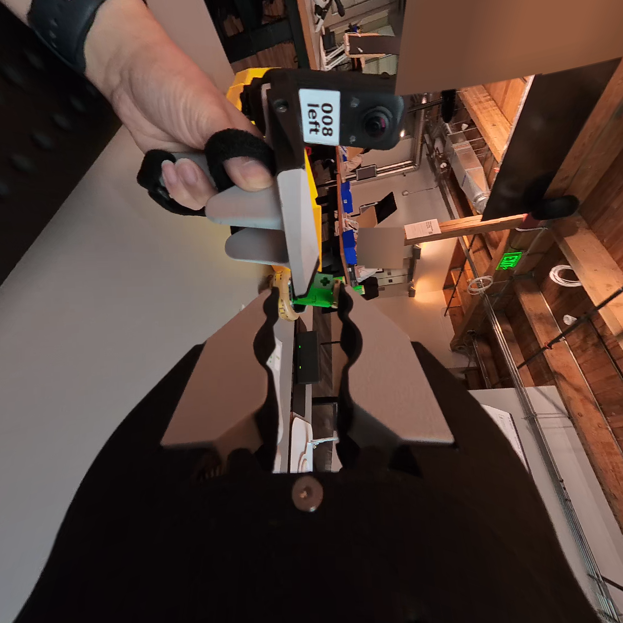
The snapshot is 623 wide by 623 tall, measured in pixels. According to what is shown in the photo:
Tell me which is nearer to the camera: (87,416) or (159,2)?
(87,416)

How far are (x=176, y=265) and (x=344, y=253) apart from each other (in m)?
2.27

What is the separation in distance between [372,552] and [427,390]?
0.04 m

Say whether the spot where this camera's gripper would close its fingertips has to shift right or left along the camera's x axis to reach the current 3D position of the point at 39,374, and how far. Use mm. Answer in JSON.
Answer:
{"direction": "left", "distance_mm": 162}

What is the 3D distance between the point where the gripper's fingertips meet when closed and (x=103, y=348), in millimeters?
165

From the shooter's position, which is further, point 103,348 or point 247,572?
point 103,348

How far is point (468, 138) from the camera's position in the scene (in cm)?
497.0

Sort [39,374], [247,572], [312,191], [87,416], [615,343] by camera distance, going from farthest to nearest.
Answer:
[615,343] → [312,191] → [87,416] → [39,374] → [247,572]

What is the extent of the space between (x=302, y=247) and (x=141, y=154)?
0.23 meters

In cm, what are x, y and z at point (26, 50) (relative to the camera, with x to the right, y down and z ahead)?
(-16.6, -15.2, 15.2)

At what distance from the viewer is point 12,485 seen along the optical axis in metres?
0.14

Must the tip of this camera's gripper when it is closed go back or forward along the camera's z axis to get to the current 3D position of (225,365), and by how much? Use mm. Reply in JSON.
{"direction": "back", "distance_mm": 69}

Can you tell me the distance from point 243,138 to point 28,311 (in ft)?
0.53

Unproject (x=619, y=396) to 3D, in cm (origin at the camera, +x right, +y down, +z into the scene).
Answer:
(348.7, 95.7, 295.8)

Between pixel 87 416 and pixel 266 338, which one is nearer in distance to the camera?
pixel 266 338

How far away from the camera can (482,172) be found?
4219 millimetres

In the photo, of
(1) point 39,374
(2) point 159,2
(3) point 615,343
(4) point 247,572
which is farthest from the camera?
(3) point 615,343

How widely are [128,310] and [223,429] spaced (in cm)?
20.5

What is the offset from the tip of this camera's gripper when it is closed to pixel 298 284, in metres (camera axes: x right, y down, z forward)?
(-0.005, -0.001, -0.022)

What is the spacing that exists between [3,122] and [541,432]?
505.0cm

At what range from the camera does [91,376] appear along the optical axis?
185mm

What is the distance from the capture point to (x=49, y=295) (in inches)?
6.55

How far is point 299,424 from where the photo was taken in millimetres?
601

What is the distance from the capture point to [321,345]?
444.0 centimetres

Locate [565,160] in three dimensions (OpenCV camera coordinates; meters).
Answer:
(2.580, -1.540, 2.660)

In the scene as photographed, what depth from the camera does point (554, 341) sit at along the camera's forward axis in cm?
317.5

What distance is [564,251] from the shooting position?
3.11 m
